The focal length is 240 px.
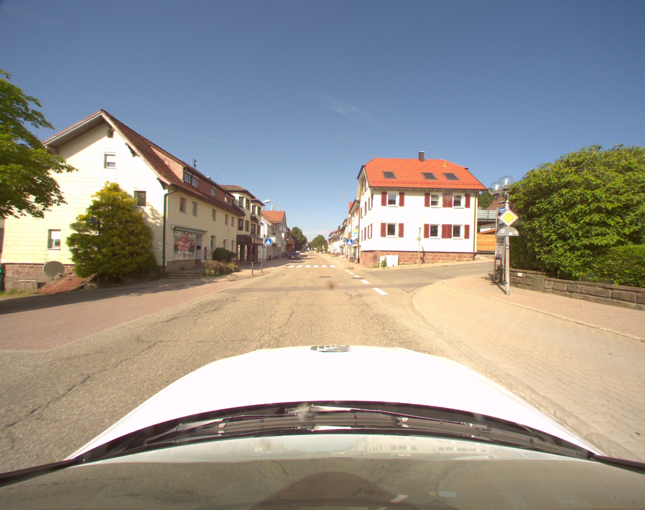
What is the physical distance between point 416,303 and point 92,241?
58.9 feet

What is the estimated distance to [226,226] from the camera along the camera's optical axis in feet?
84.8

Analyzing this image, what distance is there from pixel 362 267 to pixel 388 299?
16579 mm

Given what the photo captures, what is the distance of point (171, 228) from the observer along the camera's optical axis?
16552 mm

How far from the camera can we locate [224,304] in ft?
24.2

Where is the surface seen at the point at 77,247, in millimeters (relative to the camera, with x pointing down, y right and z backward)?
(-347, -14478, -13998)

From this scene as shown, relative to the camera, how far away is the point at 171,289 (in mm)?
11599

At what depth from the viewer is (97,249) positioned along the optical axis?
49.5ft

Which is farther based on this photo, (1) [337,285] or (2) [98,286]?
(2) [98,286]

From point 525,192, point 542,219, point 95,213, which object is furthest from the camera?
point 95,213

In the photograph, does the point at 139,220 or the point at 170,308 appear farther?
the point at 139,220

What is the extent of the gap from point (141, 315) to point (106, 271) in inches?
464

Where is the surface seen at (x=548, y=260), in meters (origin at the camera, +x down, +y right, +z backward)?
(0.24, 7.24, -7.89)

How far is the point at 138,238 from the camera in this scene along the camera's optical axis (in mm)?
15186

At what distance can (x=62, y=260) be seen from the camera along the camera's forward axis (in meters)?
15.9

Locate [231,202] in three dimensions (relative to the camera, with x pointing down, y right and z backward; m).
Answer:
(-5.90, -11.31, -28.43)

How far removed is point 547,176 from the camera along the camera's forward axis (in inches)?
285

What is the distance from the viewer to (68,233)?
52.3 feet

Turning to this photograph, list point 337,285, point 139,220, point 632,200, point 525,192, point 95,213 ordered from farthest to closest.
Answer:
point 139,220 > point 95,213 > point 337,285 > point 525,192 > point 632,200

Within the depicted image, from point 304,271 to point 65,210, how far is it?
16505 mm

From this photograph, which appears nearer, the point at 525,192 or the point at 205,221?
the point at 525,192

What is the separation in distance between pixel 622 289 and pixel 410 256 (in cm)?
1646

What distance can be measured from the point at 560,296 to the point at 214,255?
23.9 metres
